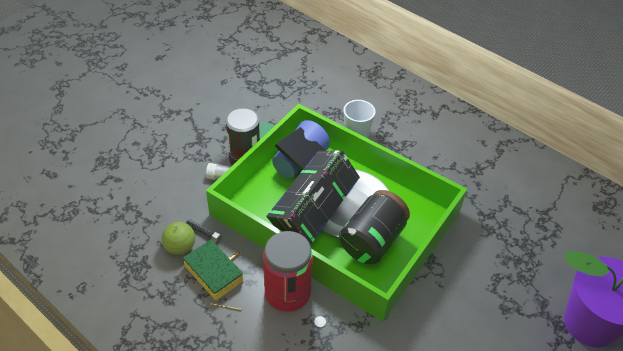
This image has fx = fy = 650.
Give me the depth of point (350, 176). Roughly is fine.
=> around 49 inches
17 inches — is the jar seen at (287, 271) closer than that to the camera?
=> no
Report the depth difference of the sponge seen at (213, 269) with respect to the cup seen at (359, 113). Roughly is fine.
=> around -9 inches
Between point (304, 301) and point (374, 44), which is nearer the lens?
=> point (304, 301)
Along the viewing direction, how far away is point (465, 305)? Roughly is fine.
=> around 46 inches
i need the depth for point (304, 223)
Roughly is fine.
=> around 46 inches
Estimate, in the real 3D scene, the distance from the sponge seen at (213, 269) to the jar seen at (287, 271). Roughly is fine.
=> around 7 inches
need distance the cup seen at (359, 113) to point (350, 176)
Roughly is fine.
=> around 8 inches
